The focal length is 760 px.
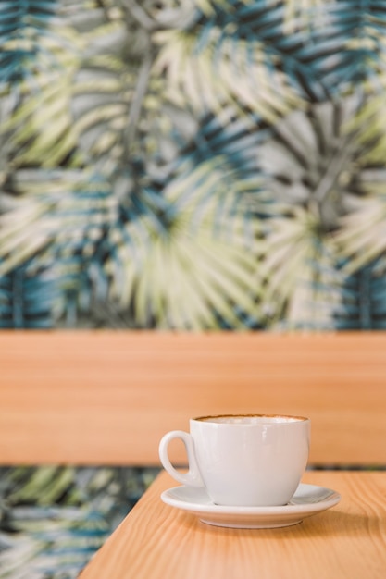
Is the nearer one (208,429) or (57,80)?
(208,429)

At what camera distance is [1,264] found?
1559 millimetres

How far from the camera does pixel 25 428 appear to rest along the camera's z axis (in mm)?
1481

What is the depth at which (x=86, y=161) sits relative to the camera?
1550 millimetres

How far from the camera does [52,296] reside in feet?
5.07

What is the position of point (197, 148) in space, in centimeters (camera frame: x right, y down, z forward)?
(1, -28, 153)

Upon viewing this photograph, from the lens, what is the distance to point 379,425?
4.67ft

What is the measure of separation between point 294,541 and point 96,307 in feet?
3.20

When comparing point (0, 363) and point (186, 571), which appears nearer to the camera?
point (186, 571)

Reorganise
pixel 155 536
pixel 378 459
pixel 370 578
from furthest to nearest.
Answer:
pixel 378 459 → pixel 155 536 → pixel 370 578

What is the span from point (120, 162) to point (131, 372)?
1.40ft

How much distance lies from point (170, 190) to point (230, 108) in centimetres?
20

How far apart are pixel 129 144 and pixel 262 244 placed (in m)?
0.34

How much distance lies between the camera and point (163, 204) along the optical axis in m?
1.53

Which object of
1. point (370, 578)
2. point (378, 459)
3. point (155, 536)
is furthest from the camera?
point (378, 459)

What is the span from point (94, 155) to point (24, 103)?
0.19m

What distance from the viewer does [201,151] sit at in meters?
1.53

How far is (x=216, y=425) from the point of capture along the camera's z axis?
0.67m

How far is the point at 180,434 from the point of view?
2.31 ft

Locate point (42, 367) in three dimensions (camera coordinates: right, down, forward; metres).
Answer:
(-0.29, 0.15, 1.48)

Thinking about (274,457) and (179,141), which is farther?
(179,141)

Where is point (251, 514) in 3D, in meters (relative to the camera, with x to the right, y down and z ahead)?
(0.05, 0.18, 0.62)

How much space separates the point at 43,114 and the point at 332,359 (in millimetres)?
760
